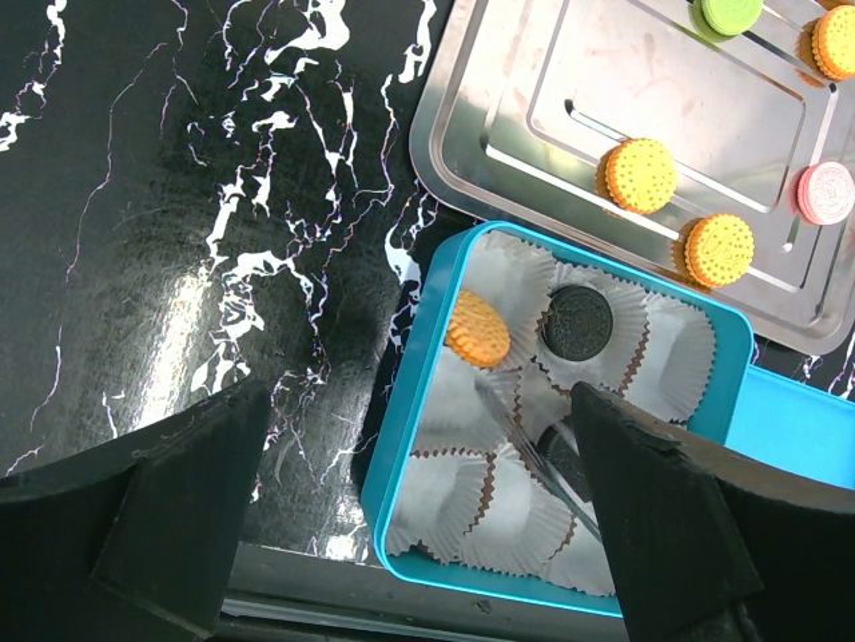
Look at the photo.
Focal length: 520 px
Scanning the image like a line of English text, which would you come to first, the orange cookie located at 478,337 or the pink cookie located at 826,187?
The orange cookie.
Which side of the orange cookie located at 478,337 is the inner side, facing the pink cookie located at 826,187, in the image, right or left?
Right.
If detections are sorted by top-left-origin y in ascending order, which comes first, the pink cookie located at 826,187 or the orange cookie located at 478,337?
The pink cookie.
